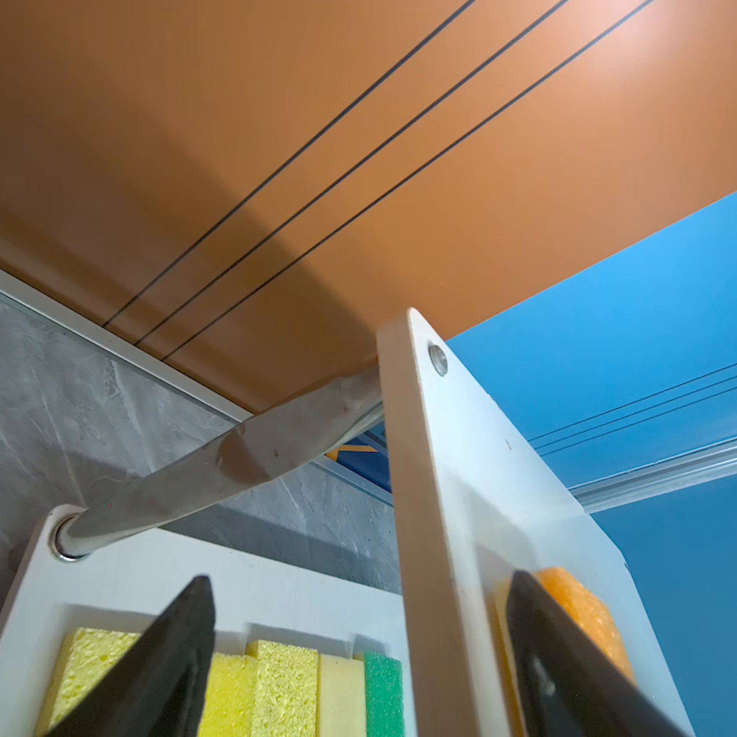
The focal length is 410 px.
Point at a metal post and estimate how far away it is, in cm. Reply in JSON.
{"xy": [310, 423], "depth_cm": 19.2}
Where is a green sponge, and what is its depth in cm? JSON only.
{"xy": [384, 669], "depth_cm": 45.9}
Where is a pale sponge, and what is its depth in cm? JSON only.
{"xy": [343, 674], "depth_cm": 40.9}
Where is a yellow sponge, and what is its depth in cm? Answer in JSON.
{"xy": [285, 684], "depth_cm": 35.7}
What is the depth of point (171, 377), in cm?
49.7
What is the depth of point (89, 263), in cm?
40.5
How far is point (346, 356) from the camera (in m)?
0.531
